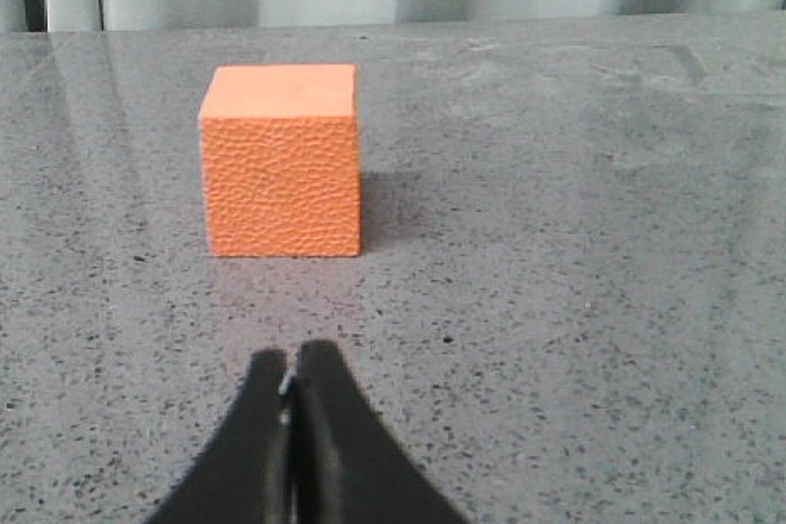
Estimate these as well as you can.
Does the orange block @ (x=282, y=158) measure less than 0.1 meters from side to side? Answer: yes
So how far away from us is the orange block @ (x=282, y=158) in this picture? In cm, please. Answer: Close to 31.0 centimeters.
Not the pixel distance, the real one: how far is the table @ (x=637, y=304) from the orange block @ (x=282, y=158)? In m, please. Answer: Best guess: 0.136 meters.
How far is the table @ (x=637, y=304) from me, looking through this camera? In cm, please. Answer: Approximately 29.5 centimeters.
